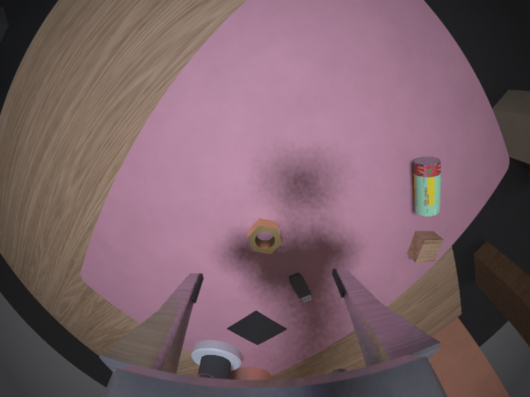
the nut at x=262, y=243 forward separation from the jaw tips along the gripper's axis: 0.118 m
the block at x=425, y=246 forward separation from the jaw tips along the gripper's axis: 0.100 m
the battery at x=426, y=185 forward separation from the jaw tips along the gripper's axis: 0.095 m
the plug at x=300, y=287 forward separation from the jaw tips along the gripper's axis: 0.118 m
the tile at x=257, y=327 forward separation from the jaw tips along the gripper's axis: 0.124 m
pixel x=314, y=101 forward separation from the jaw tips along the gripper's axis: 0.125 m
